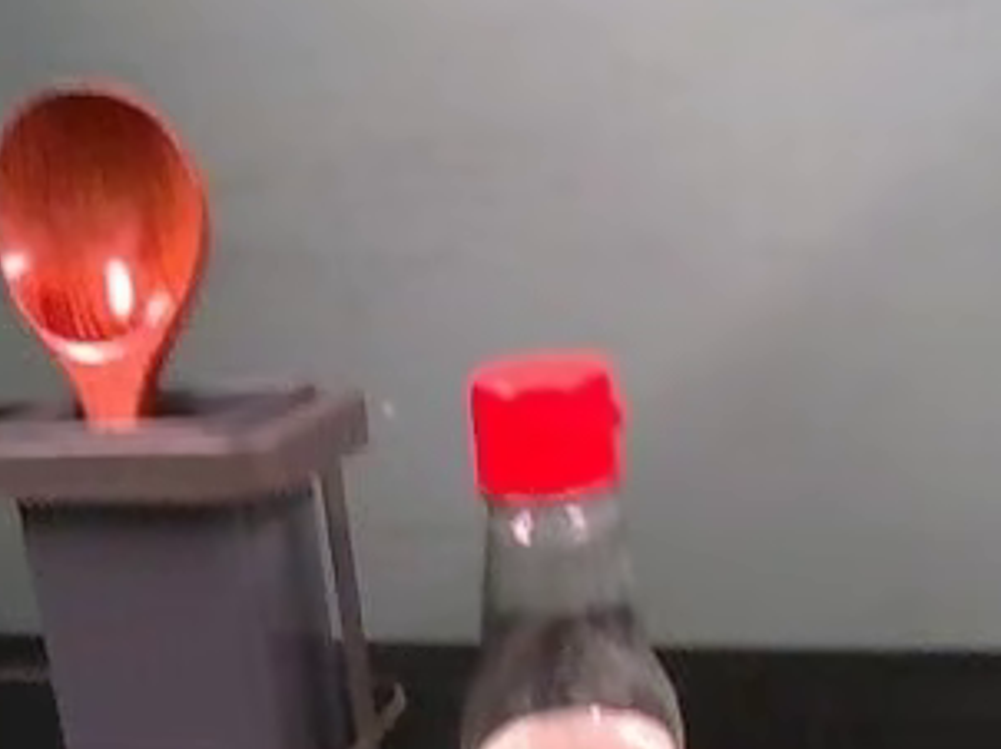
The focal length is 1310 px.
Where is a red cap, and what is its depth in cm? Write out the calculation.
Location: (551, 402)
Edge pixels: (476, 431), (621, 420)
Size in the image = √((621 − 476)² + (431 − 420)²) = 145 px
Physical size ≈ 2.9 cm
Distance = focal length × physical size ÷ size in the image = 1310 × 2.9 ÷ 145 = 26.2 cm
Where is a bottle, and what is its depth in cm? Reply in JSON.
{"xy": [571, 740], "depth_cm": 26.7}
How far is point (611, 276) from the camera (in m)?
0.844
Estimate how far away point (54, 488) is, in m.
0.291
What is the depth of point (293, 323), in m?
0.907
